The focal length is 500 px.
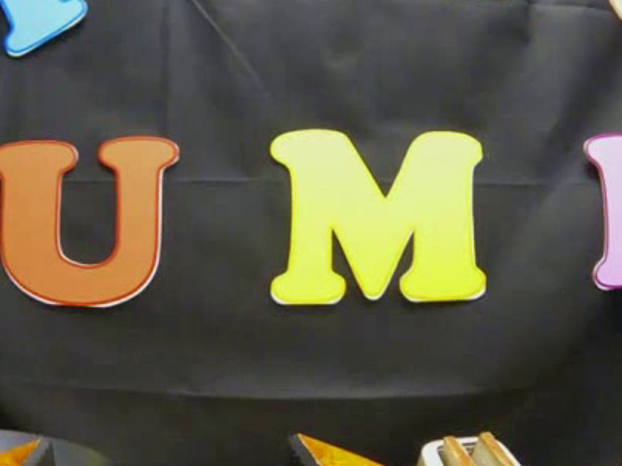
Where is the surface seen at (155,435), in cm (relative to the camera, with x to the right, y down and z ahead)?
(-22.8, 36.4, 68.3)

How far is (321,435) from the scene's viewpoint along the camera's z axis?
703mm

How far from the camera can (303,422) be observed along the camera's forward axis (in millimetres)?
701

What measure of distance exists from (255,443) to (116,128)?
23.75 inches

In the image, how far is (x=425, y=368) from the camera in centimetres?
72.7

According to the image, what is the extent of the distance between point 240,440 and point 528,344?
1.601ft

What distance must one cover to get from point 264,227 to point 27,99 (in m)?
0.470

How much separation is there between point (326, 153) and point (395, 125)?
12.5cm

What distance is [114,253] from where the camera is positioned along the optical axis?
70.5 cm

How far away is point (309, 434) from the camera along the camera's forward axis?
2.300ft

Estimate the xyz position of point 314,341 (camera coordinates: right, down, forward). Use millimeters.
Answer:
(9, 184, 725)

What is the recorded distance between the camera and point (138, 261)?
71.0 cm

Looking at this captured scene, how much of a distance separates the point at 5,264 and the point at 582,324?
3.150ft

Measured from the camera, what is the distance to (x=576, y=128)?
747 millimetres

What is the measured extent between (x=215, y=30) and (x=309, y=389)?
658 mm

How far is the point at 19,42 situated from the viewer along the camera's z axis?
0.690 m

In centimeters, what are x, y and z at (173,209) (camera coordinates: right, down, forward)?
(-20.6, -4.1, 72.0)

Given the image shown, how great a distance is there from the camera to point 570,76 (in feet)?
2.441
